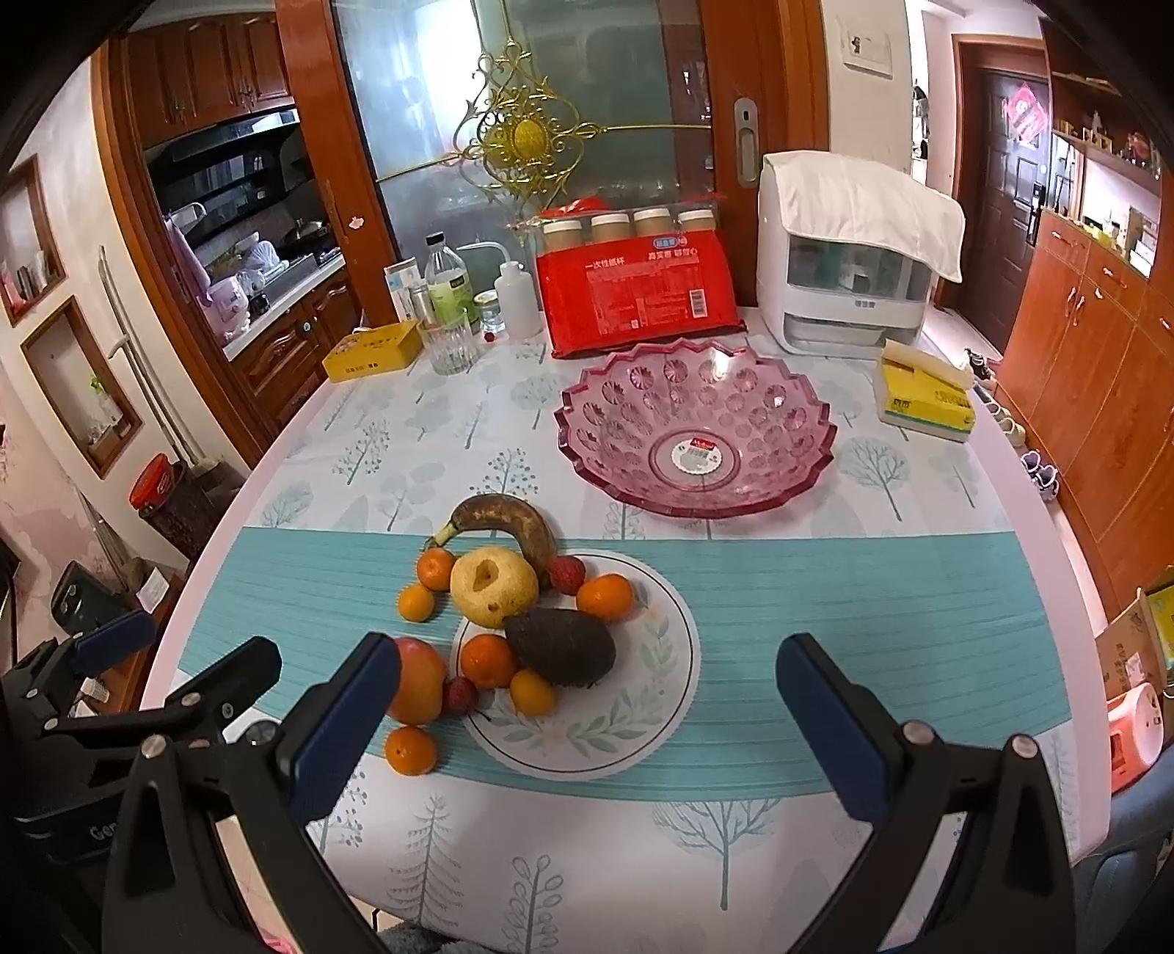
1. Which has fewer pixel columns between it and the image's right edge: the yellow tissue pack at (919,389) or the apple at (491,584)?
the yellow tissue pack
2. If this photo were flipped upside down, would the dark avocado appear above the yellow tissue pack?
yes
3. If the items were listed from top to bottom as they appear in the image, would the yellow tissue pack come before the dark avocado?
yes
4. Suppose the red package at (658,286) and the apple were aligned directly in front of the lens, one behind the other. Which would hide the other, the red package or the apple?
the apple
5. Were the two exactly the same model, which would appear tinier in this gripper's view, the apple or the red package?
the red package
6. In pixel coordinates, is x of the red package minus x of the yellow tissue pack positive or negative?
negative
